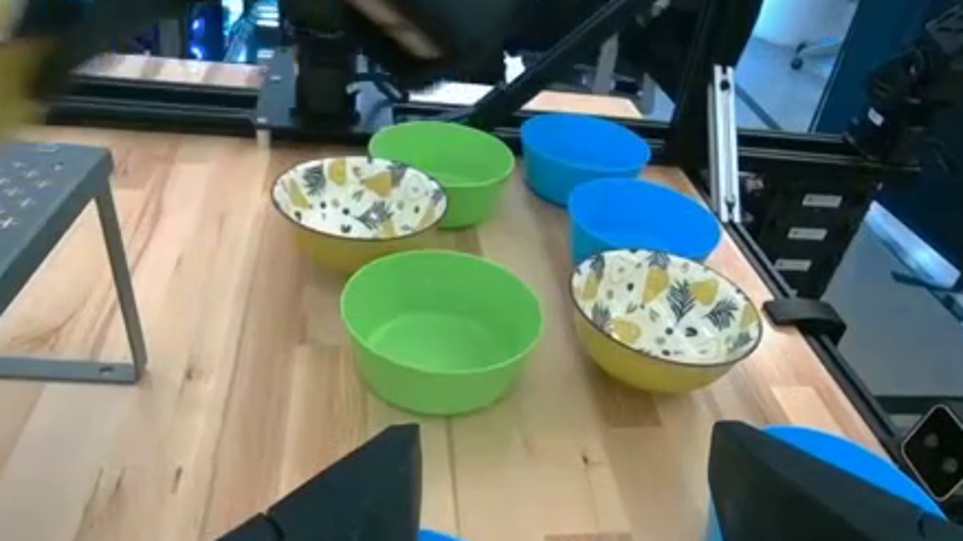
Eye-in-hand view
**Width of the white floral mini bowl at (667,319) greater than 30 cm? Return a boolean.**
False

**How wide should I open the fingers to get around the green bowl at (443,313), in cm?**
Approx. 12 cm

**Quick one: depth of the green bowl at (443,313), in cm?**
Approx. 48 cm

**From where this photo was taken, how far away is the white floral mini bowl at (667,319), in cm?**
Approx. 50 cm

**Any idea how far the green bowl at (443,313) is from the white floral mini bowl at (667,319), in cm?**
Approx. 16 cm

